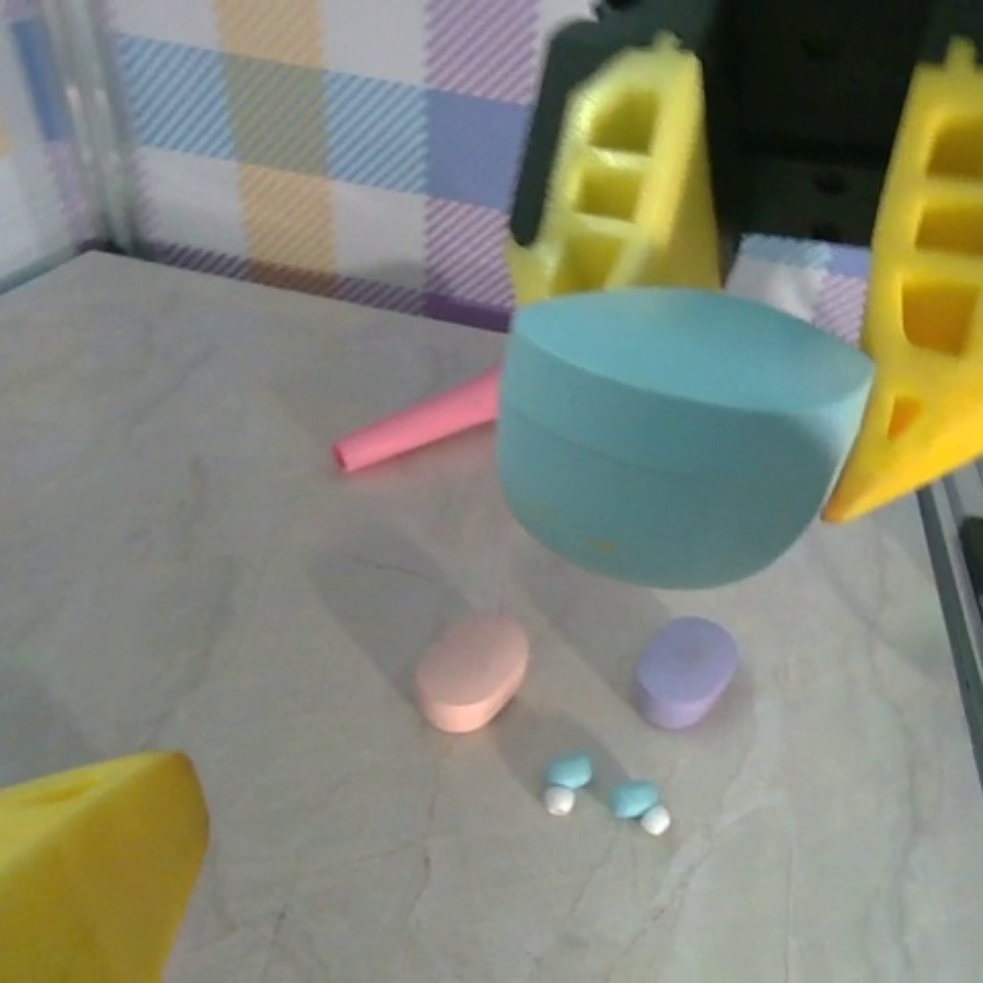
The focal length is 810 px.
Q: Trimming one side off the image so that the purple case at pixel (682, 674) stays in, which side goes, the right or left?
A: Left.
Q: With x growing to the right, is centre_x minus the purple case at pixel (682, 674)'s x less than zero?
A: Yes.
